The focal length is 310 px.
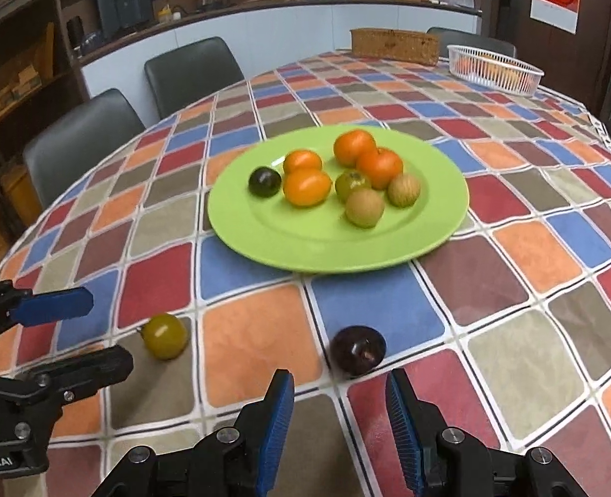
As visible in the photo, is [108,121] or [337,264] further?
[108,121]

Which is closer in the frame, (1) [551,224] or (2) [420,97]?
(1) [551,224]

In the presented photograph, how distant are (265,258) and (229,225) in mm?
53

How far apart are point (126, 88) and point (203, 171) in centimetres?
86.6

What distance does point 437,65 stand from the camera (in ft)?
2.399

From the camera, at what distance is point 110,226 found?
0.300m

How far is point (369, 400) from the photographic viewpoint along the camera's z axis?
0.463ft

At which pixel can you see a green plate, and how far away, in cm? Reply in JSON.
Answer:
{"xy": [286, 240], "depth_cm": 21.5}

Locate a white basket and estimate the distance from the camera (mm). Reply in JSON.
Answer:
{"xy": [495, 69], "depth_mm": 535}

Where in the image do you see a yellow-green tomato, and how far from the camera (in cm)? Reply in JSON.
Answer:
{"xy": [166, 336], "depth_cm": 16.1}

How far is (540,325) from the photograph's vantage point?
0.503 ft

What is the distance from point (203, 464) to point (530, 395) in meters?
0.168

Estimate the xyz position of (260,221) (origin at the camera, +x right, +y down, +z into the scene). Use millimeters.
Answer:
(-35, -21, 238)

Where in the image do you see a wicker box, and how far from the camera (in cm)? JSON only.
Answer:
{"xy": [394, 47], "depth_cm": 73.3}

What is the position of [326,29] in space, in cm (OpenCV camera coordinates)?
(8.2, -139.9, 158.9)

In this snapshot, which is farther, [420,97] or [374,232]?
[420,97]

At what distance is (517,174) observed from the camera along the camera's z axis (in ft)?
0.917

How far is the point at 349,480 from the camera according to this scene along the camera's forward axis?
113mm

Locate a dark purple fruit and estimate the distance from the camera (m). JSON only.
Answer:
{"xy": [358, 351], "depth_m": 0.142}

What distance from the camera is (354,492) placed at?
108 mm

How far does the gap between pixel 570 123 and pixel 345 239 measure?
640 millimetres

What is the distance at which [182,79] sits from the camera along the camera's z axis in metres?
0.942
